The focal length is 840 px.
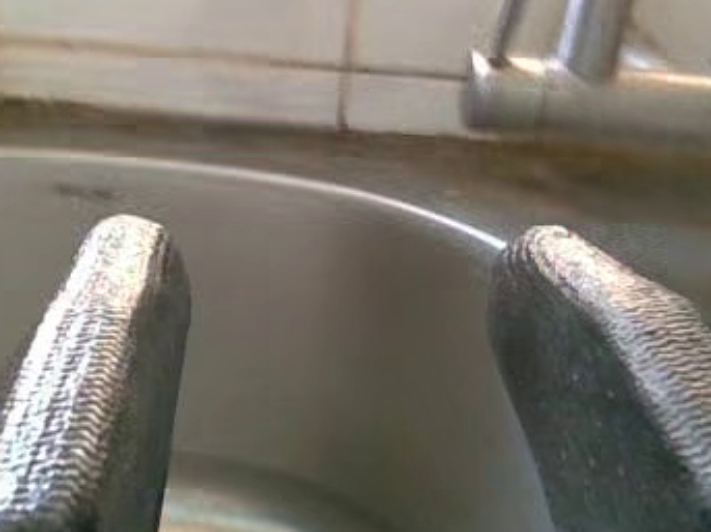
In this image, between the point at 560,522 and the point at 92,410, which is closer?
the point at 92,410

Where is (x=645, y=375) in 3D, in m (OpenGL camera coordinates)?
(0.023, -0.009, -0.073)

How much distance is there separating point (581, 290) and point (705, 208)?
1.134 feet

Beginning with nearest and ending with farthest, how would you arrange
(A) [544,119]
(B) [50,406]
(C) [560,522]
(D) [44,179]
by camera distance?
(B) [50,406], (C) [560,522], (A) [544,119], (D) [44,179]

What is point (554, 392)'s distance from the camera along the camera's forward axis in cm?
8.7

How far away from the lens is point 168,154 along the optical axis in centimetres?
38.9

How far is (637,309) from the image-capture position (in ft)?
0.264

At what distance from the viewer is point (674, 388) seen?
7.1cm

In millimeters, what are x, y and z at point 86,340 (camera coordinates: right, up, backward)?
(-22, -6, -69)

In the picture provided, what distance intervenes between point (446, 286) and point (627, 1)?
0.434 feet

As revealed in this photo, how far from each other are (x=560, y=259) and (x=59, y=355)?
0.052 meters

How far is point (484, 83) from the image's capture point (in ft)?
1.014

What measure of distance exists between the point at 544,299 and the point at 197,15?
35.0cm

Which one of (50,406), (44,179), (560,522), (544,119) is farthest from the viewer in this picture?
(44,179)

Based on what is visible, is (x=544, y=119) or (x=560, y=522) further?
(x=544, y=119)

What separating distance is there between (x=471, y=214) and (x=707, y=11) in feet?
0.520

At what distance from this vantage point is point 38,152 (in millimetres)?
376

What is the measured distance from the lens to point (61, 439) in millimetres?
61

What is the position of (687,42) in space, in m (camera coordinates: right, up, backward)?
(0.161, 0.110, -0.418)

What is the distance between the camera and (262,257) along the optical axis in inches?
15.38

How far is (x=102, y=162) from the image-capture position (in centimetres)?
37.7

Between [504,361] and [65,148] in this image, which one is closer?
[504,361]

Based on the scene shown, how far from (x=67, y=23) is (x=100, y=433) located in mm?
384
